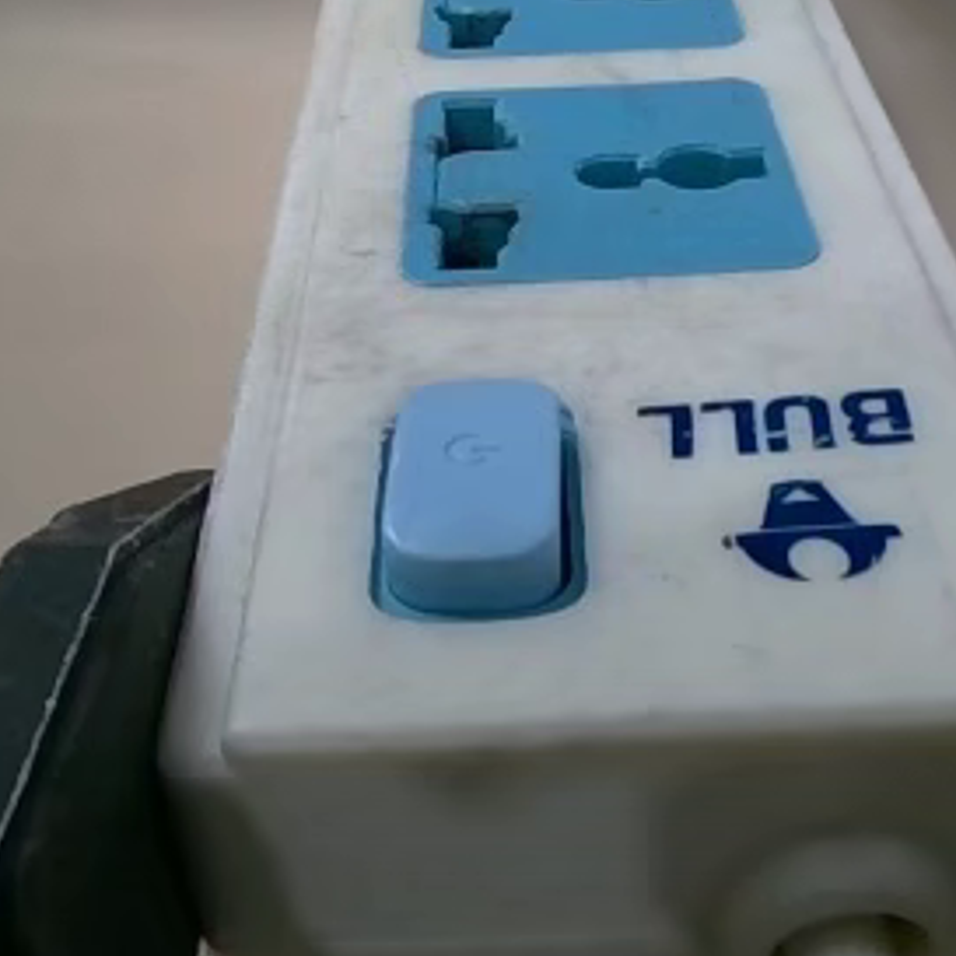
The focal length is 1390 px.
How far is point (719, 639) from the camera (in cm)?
7.3
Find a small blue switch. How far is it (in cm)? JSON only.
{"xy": [478, 453], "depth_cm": 8.0}
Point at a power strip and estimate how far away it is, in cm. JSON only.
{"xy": [656, 628], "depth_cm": 7.4}
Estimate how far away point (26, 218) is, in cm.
18.4
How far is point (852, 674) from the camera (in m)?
0.07
